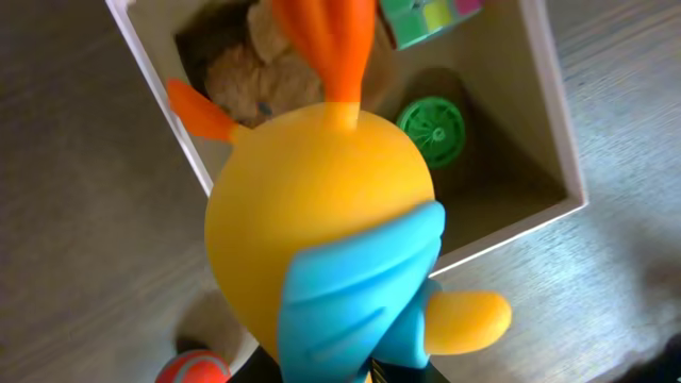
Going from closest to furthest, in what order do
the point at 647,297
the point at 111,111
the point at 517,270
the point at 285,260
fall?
the point at 285,260 < the point at 111,111 < the point at 517,270 < the point at 647,297

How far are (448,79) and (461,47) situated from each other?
25 mm

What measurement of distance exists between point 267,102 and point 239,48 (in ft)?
0.106

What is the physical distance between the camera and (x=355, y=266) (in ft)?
0.218

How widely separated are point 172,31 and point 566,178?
0.802 feet

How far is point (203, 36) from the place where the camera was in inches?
8.63

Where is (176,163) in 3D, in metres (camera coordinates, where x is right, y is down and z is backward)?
(-0.125, -0.022, -0.261)

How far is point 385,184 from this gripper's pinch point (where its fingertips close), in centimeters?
4.3

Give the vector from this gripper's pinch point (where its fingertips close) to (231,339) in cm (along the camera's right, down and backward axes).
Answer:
(-9.4, 9.3, -20.0)

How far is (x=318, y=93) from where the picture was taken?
7.09 inches

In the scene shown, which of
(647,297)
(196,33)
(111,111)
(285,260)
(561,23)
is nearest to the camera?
(285,260)

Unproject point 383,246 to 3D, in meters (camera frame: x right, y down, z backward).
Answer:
(0.008, 0.011, -0.069)

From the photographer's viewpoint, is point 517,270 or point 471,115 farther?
point 517,270

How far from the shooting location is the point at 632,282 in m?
0.333

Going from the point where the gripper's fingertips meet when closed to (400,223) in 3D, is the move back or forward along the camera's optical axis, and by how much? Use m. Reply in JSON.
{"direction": "back", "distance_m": 0.023}

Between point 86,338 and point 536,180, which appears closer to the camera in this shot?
point 536,180

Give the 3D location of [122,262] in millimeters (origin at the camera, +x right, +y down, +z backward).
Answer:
(-173, 55, -271)

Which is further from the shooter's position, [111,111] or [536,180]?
[111,111]

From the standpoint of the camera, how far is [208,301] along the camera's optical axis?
0.286m

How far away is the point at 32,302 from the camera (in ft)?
0.884

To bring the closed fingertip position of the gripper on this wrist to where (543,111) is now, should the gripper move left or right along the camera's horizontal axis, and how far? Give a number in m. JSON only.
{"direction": "right", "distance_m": 0.112}

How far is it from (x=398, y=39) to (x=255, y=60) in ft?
0.273

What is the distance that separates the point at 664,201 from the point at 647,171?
1.45 inches

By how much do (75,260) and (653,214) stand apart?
0.504m

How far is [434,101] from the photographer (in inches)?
9.72

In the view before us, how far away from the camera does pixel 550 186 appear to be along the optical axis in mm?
210

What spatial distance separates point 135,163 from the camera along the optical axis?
0.844 feet
